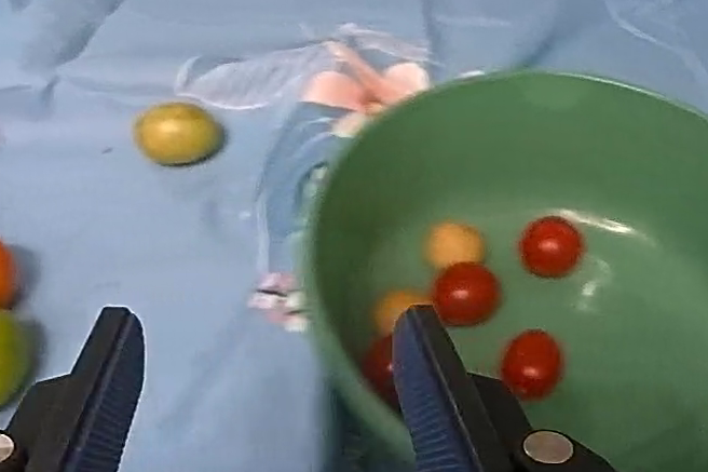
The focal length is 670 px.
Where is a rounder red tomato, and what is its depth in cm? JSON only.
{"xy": [466, 294], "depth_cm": 26.7}
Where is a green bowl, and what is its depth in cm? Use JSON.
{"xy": [694, 318], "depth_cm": 24.9}
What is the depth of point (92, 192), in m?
0.369
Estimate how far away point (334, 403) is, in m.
0.223
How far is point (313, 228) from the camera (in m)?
0.227
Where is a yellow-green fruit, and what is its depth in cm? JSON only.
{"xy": [178, 133], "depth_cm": 36.4}
